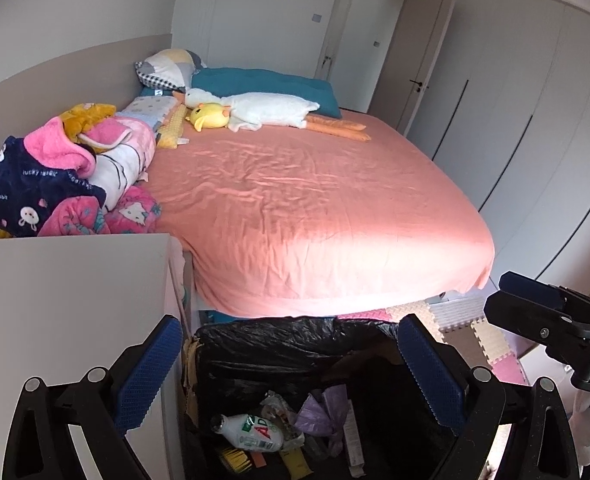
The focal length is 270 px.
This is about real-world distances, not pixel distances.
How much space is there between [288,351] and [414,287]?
905 millimetres

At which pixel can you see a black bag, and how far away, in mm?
(273, 346), 355 mm

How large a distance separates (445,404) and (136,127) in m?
0.952

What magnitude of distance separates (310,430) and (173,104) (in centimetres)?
150.4

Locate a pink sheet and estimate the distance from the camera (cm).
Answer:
(312,217), 87.5 cm

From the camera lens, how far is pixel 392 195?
1094mm

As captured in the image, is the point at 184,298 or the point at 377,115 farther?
the point at 377,115

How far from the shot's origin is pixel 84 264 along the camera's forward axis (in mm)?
242

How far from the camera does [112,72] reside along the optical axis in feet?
2.811

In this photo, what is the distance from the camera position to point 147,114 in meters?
1.016

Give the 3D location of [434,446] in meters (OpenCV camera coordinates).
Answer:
(0.208, 0.299, 0.262)

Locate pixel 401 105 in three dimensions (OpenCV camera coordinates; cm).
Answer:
(110.6, -140.5, 236.6)

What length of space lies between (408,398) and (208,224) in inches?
25.60

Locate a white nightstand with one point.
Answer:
[52, 303]

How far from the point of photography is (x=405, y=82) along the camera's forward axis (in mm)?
2229

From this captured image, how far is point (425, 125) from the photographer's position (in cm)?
226.3

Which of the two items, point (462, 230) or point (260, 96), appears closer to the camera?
point (462, 230)

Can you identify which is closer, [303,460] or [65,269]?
[65,269]

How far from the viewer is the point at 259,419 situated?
14.18 inches

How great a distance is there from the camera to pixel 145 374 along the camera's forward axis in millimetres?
73
